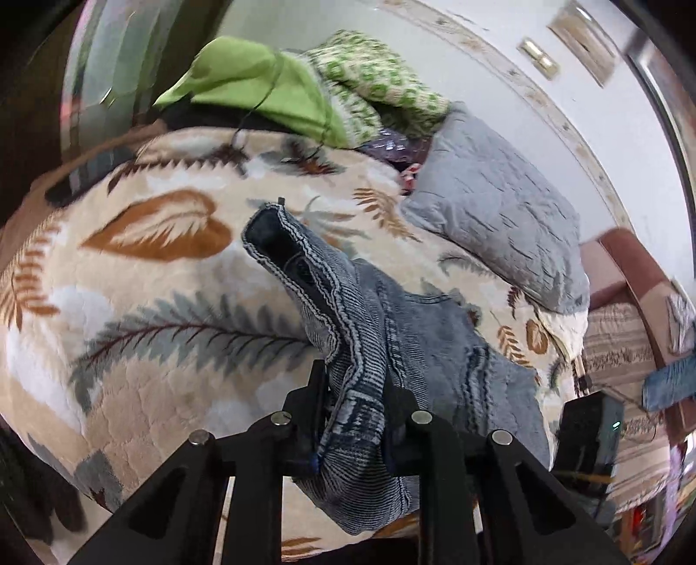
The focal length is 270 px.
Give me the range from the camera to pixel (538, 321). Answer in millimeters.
618 millimeters.

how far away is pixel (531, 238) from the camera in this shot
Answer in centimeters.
54.0 centimeters.

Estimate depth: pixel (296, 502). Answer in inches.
6.1 inches.

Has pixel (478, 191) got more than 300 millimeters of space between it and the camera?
Yes.

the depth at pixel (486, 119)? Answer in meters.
0.700 meters.

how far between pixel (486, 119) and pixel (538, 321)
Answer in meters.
0.714 meters.

